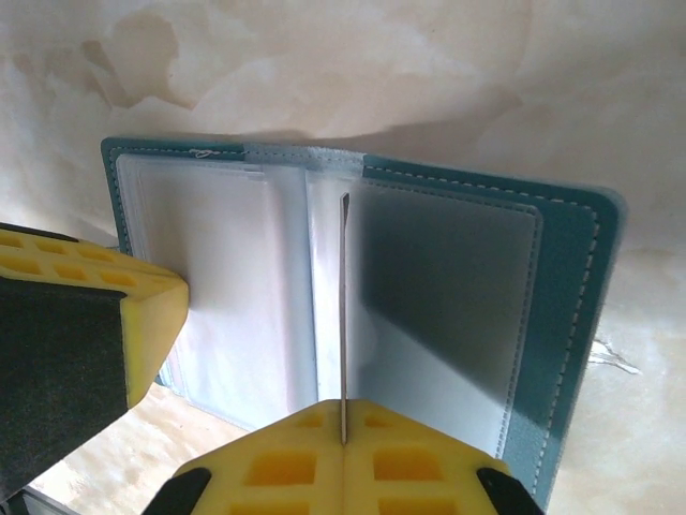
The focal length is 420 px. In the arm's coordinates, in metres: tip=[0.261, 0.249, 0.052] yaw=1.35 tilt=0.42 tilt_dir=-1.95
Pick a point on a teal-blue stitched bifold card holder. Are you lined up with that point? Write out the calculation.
Teal-blue stitched bifold card holder: at (477, 273)
Spot straight below the gripper: (393, 342)
Offset right in the picture ≈ 0.021 m
Offset up in the picture ≈ 0.025 m
Picture right, in the arm's axes = (cos(yaw), sin(yaw)) = (cos(1.35), sin(1.35)) = (0.219, 0.976)
Picture up, in the arm's axes = (-sin(yaw), cos(yaw)) = (-0.976, 0.219)
Move = offset right · picture right + offset up · picture up = 0.021 · (0.219, 0.976) + 0.025 · (-0.976, 0.219) = (-0.020, 0.026) m
Goal = tip + move = (0.261, 0.249) + (-0.020, 0.026) = (0.241, 0.275) m
Length of the move = √((-0.020)² + 0.026²) = 0.033 m
Lined up (within 0.02 m)? 0.033 ≥ 0.02, so no
